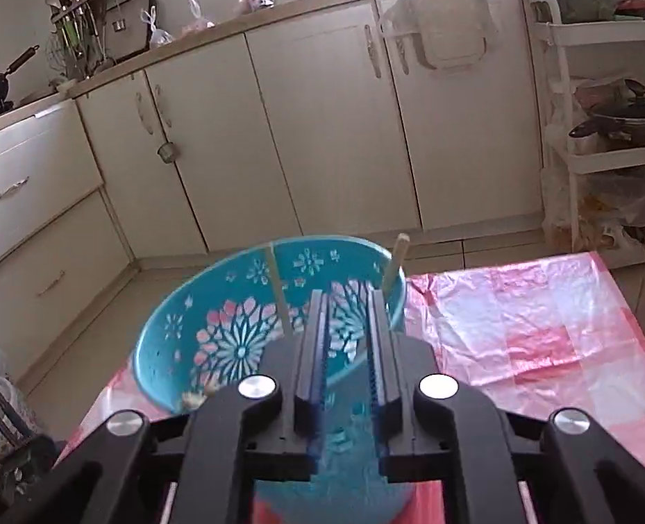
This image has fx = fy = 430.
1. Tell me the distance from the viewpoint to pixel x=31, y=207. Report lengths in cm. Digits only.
109.7
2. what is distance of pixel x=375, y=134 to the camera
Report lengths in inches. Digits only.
43.2
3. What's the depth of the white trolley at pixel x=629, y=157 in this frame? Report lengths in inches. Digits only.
28.4
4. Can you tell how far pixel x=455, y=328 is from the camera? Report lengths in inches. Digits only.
14.4
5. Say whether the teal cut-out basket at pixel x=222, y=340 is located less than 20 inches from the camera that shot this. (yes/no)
yes
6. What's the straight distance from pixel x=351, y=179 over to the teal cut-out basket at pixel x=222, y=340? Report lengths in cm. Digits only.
100.1
